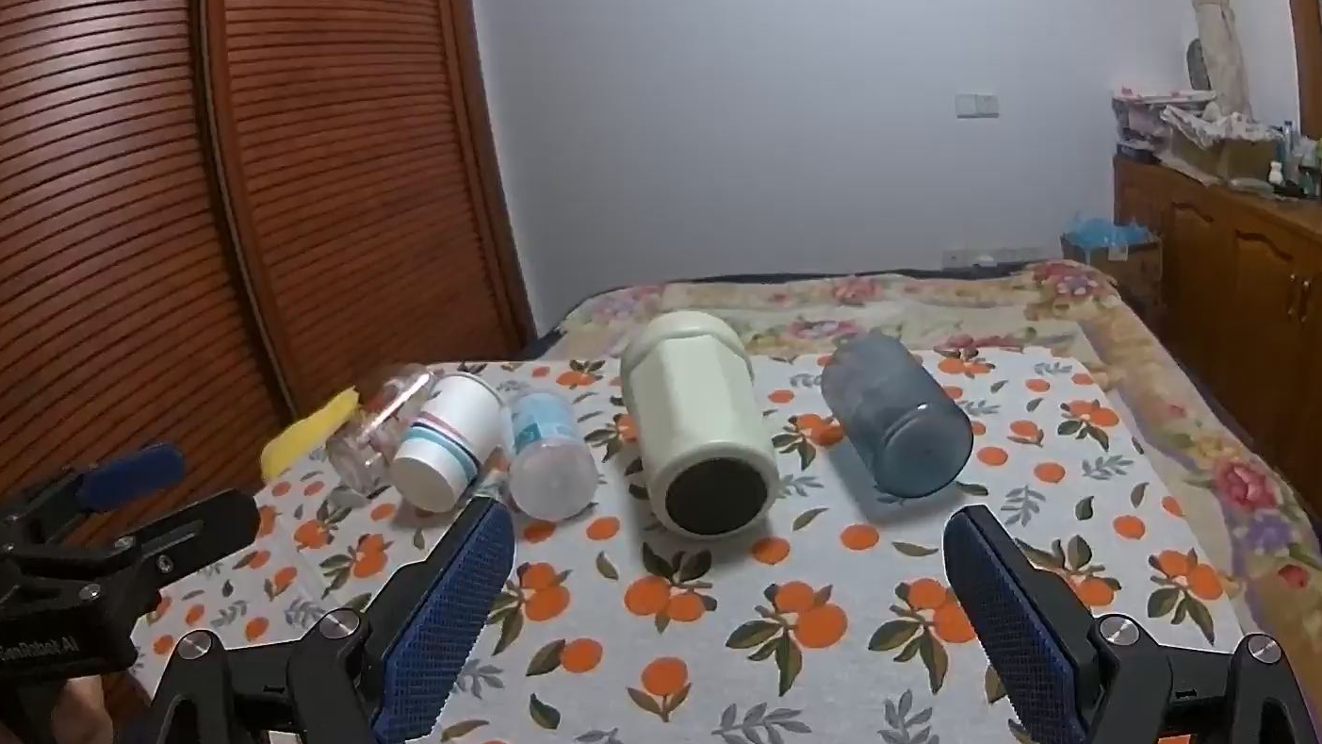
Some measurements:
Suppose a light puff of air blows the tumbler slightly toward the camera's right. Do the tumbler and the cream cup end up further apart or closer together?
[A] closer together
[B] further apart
B
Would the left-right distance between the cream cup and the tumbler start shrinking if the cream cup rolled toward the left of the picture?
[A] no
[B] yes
A
